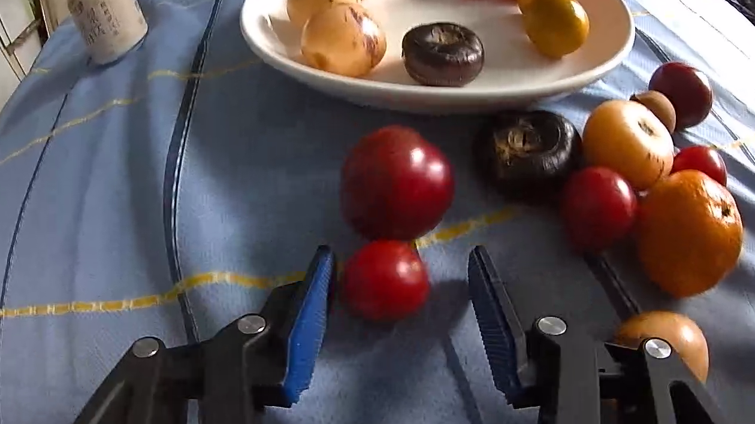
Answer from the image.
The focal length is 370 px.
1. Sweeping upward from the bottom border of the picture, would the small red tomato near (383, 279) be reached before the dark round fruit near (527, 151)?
Yes
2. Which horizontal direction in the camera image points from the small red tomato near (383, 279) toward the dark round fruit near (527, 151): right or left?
Right
